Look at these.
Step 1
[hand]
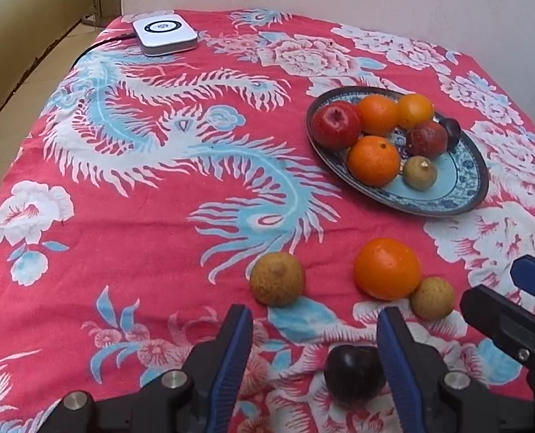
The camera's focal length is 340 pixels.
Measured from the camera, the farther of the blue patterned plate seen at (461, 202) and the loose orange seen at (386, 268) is the blue patterned plate.
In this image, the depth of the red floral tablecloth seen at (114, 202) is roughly 19.2cm.
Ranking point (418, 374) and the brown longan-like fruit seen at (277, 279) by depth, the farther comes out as the brown longan-like fruit seen at (277, 279).
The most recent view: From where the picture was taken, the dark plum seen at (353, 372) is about 12.2cm away.
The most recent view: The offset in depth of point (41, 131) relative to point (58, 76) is -112.6cm.
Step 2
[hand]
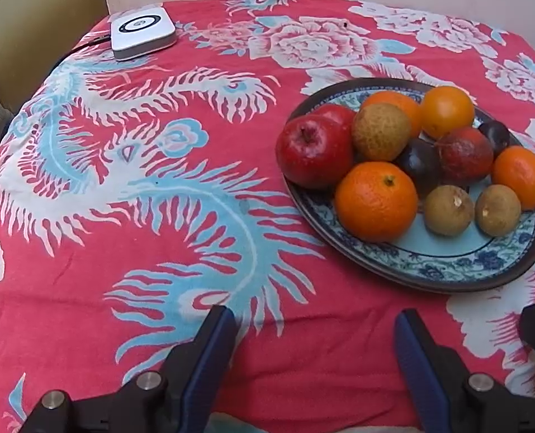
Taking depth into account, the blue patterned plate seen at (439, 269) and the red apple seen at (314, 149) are 7.2cm apart.
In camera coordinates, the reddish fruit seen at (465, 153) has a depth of 14.3cm.
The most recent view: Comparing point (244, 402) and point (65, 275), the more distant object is point (65, 275).
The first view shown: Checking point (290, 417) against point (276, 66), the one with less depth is point (290, 417).
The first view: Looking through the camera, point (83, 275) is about 16.0cm away.
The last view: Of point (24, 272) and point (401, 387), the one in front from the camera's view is point (401, 387).
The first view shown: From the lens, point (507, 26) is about 40.9cm away.
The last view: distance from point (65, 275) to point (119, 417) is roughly 10.0cm
